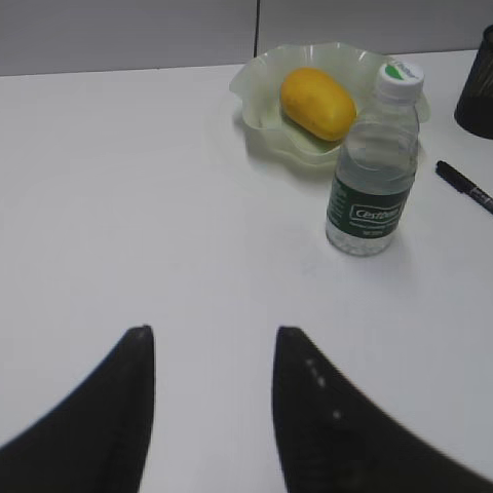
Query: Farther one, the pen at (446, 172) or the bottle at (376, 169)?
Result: Probably the pen.
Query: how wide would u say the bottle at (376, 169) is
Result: Somewhere near 5.7 centimeters.
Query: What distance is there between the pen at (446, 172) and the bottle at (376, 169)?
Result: ~18.1 centimeters
